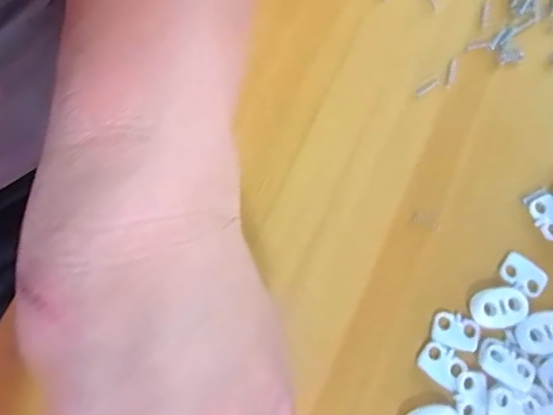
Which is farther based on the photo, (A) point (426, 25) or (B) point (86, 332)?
(A) point (426, 25)

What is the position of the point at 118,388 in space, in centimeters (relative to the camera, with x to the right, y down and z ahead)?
(-3.7, 4.2, 11.9)

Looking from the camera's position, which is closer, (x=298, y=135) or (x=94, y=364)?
(x=94, y=364)

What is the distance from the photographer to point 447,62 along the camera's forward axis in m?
0.230

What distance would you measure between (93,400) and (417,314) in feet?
0.430

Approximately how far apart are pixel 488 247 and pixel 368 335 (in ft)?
0.206

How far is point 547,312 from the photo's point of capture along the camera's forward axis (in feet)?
0.683

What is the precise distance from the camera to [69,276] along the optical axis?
0.404ft

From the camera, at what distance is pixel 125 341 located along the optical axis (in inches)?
4.81

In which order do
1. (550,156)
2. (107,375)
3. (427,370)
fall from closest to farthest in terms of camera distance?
(107,375) < (427,370) < (550,156)

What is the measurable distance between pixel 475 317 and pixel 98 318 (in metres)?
0.147

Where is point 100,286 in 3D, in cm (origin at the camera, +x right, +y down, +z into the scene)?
(-4.3, 1.9, 12.3)

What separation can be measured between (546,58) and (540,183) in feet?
0.189

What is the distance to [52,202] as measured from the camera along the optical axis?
13.0 cm

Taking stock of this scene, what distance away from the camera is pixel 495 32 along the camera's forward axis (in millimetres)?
237

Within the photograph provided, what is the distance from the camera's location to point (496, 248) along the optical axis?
216 mm

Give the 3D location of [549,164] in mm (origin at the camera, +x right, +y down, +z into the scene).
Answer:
(115, -18, 226)

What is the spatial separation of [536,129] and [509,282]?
0.068m

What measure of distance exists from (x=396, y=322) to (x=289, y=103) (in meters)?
0.098

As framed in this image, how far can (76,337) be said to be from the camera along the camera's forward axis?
12.0 cm

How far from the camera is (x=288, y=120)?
0.216 m

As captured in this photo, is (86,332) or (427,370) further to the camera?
(427,370)

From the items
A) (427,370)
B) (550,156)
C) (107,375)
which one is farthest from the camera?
(550,156)
